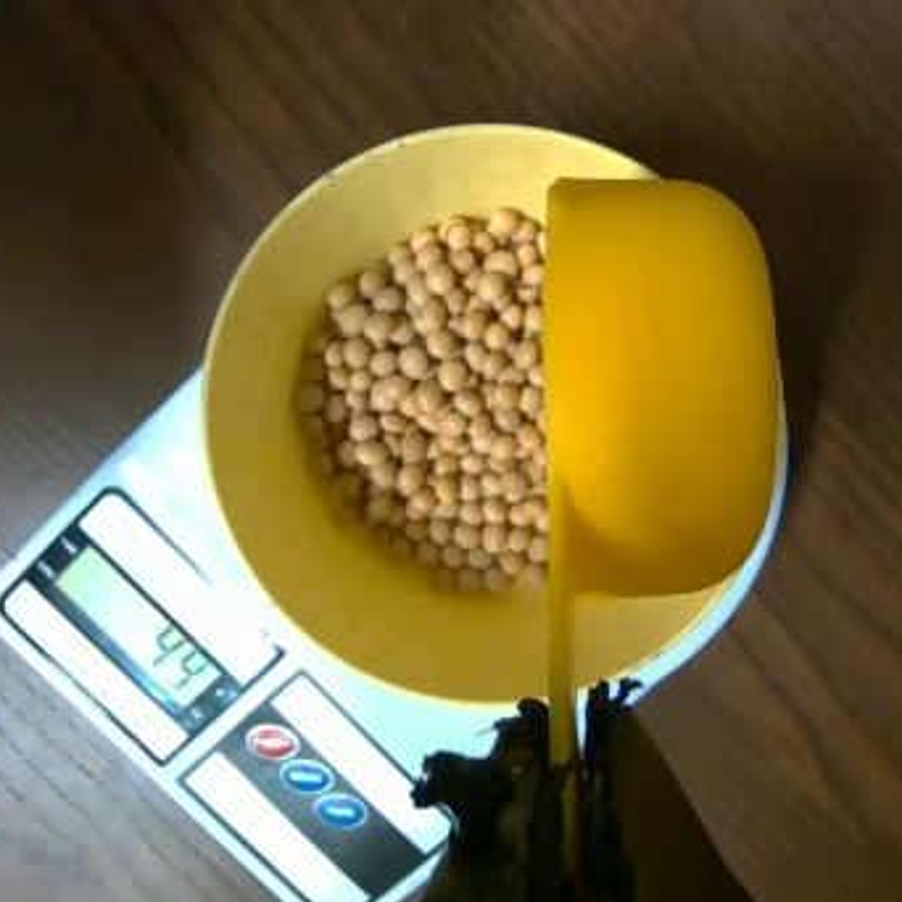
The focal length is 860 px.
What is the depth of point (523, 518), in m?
0.22
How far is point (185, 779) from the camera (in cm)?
25.4
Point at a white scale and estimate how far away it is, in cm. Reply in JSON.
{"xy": [270, 737], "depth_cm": 24.9}
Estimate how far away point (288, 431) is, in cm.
19.7
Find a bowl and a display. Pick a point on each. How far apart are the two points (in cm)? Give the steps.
Bowl: at (452, 647), depth ≈ 19.8 cm
Display: at (151, 642), depth ≈ 24.5 cm
Difference across the image ≈ 9.2 cm
Depth difference = 24.5 - 19.8 = 4.7 cm
Distance = √(difference across the image² + depth difference²) = √(9.2² + 4.7²) = 10.3 cm
